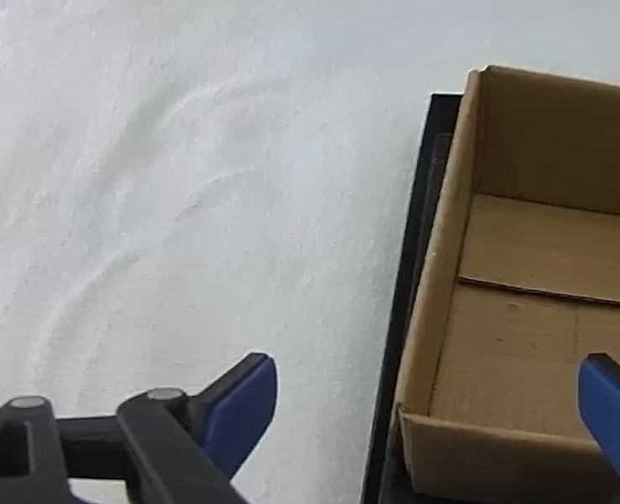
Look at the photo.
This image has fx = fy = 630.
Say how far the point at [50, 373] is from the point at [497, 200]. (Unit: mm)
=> 303
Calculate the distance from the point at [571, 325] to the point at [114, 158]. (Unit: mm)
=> 368
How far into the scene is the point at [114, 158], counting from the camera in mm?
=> 493
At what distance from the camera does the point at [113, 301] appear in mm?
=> 401
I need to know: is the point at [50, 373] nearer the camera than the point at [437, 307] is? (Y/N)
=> N
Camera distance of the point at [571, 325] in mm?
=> 318
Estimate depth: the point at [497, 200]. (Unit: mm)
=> 372
